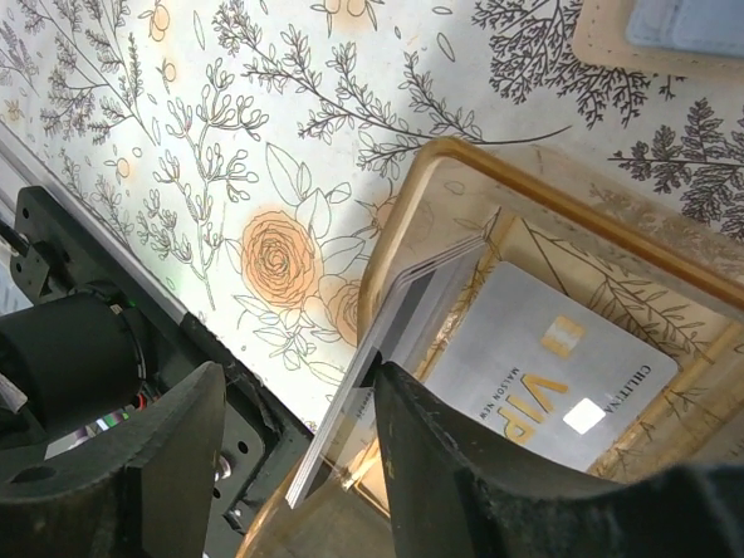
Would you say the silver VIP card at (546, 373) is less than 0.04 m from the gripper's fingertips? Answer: no
